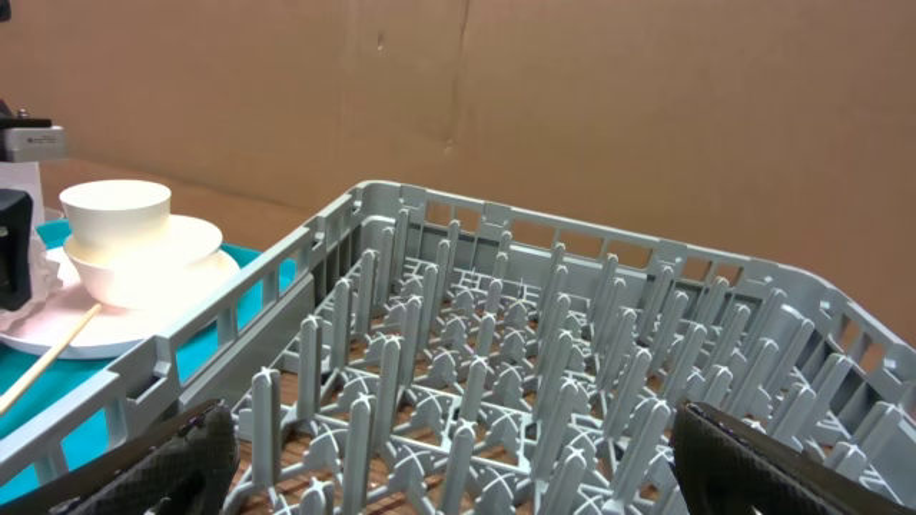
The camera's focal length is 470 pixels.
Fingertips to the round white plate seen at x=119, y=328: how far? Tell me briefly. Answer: Looks like 34.9 centimeters.
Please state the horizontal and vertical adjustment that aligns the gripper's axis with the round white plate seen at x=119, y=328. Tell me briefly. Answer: Move 24.9 centimeters to the left and 11.9 centimeters down.
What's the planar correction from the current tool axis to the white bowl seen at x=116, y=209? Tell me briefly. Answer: It's 26.8 centimeters to the left and 4.7 centimeters down.
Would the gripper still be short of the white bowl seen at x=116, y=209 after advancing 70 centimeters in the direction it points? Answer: Nope
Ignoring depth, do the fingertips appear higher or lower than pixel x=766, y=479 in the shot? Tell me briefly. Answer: In the shot, the fingertips appear higher than pixel x=766, y=479.
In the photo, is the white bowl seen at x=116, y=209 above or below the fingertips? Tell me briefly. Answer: In the photo, the white bowl seen at x=116, y=209 is above the fingertips.
